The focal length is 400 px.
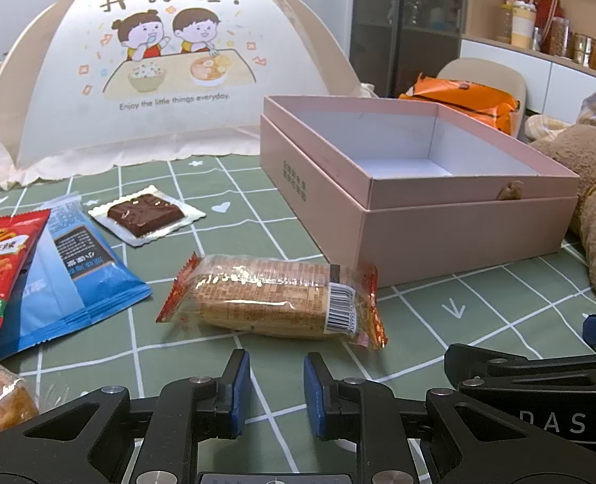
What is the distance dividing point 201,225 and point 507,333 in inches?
8.20

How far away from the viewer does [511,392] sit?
0.101 meters

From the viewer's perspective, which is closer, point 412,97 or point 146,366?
point 146,366

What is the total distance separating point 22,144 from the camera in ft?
1.135

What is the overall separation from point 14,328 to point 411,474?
19.3cm

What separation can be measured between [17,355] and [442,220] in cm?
23.9

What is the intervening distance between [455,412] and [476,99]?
45.1 cm

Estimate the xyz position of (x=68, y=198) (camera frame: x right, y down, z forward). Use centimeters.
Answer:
(-18.1, -3.7, 28.0)

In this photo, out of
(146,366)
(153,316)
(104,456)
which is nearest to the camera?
(104,456)

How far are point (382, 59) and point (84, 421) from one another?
198.5cm

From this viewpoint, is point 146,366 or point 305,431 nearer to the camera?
point 305,431

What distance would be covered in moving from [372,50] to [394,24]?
21.7cm

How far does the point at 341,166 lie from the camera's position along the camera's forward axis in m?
0.216

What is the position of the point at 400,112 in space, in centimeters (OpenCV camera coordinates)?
(10.8, -13.7, 39.6)

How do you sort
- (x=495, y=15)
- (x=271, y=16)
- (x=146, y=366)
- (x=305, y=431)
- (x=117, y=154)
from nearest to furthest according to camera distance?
(x=305, y=431)
(x=146, y=366)
(x=117, y=154)
(x=271, y=16)
(x=495, y=15)

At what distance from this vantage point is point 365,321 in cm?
17.9

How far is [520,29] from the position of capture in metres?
1.096

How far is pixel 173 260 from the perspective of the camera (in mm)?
235

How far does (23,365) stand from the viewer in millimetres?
153

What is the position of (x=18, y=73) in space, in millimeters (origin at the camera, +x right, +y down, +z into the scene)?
(-487, -312, 537)

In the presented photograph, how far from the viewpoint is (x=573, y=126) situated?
0.306 meters

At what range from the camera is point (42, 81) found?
34.9 centimetres

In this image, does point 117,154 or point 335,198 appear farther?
point 117,154
